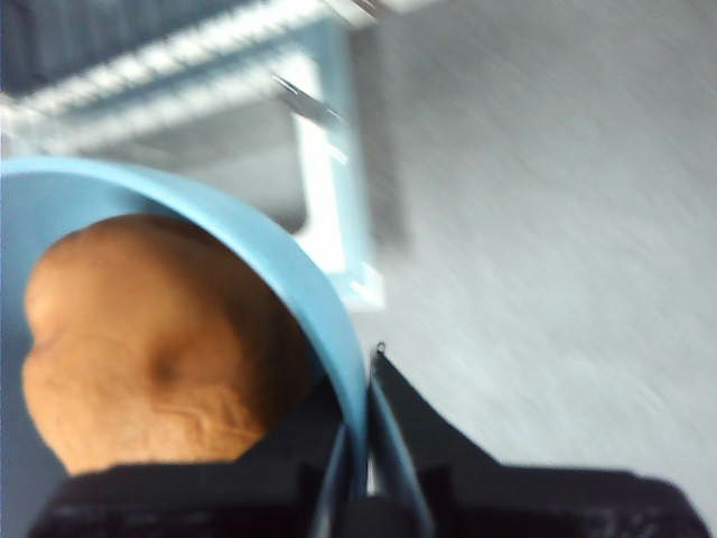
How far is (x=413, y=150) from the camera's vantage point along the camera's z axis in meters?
0.317

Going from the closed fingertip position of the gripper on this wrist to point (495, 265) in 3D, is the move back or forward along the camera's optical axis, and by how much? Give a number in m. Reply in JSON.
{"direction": "forward", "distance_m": 0.167}

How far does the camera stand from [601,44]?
27.2 cm

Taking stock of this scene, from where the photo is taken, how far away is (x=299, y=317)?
0.088m

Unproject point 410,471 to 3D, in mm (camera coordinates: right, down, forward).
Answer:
(7, 31, 78)

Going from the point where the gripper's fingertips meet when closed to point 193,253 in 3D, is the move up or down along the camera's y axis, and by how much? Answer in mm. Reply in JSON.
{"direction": "up", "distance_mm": 29}

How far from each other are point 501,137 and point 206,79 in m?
0.206

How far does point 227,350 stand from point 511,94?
0.794ft

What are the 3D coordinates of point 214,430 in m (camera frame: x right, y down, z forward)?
(-0.032, 0.034, 0.106)

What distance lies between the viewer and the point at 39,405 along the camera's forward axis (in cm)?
10.8

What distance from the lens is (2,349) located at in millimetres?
145

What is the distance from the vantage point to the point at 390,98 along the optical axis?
321mm

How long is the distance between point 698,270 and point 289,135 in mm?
260

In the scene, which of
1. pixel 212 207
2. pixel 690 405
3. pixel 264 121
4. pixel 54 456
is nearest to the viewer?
pixel 212 207

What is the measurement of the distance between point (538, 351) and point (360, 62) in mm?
212

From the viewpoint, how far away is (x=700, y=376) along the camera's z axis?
26.3 cm

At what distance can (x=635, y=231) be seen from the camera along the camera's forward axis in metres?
0.271

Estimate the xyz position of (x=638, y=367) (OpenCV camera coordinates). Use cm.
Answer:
(14.6, 5.4, 27.5)

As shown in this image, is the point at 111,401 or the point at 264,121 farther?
the point at 264,121

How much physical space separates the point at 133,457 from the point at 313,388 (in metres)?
0.039

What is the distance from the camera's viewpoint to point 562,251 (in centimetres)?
28.6

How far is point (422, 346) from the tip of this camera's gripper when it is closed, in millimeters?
194

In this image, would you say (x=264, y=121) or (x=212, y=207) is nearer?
(x=212, y=207)

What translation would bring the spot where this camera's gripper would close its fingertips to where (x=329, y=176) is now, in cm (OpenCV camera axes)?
(-2.1, -7.8, 15.6)

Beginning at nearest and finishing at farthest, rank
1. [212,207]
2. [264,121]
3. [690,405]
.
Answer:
[212,207] → [690,405] → [264,121]

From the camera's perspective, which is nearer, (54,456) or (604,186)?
(54,456)

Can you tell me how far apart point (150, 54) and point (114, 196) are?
0.262m
